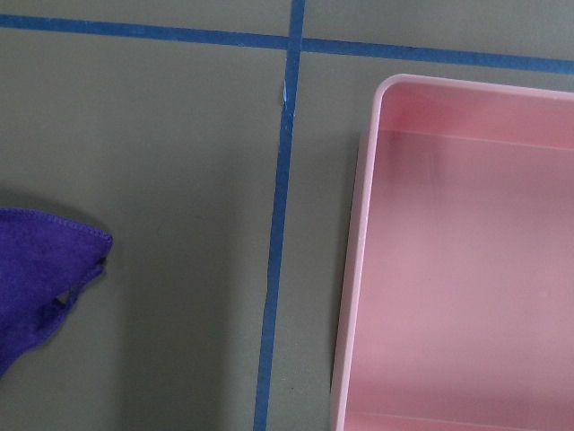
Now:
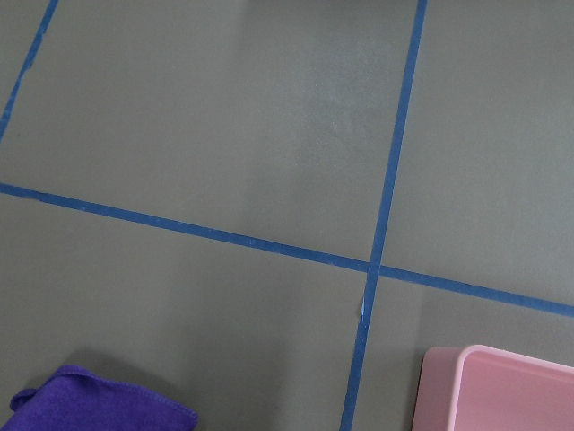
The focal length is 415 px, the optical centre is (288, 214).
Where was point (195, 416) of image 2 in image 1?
[108, 237]
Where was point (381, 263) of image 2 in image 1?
[303, 36]
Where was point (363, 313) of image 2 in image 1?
[286, 99]
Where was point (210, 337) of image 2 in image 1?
[110, 150]
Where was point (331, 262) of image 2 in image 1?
[241, 43]
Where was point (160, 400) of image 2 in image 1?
[62, 223]
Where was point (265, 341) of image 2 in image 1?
[175, 147]
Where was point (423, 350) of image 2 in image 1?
[359, 132]
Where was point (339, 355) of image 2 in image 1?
[262, 150]
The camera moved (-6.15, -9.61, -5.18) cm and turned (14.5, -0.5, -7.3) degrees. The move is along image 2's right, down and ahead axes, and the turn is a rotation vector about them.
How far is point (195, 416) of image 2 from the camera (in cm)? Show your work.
In image 1: (108, 237)
Lens distortion: small
Without the rotation = (108, 237) rotated by (-14.5, 0.5, 7.3) degrees = (97, 321)
Parallax in x = 97 - 195 = -98 px
Pixels from centre = 97 - 288 = -191 px
Depth = (focal length * move right - pixels from centre * move ahead) / parallax = (415 * (-6.15) - (-191) * (-5.18)) / (-98) = (-2552.25 - 989.38) / (-98) = -3541.63 / (-98) = 36.1 cm
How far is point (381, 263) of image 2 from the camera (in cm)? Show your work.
In image 1: (303, 36)
Lens distortion: small
Without the rotation = (303, 36) rotated by (-14.5, 0.5, 7.3) degrees = (320, 153)
Parallax in y = 153 - 263 = -110 px
Pixels from centre = 153 - 214 = -61 px
Depth = (focal length * move down - pixels from centre * move ahead) / parallax = (415 * (-9.61) - (-61) * (-5.18)) / (-110) = (-3988.15 - 315.98) / (-110) = -4304.13 / (-110) = 39.1 cm
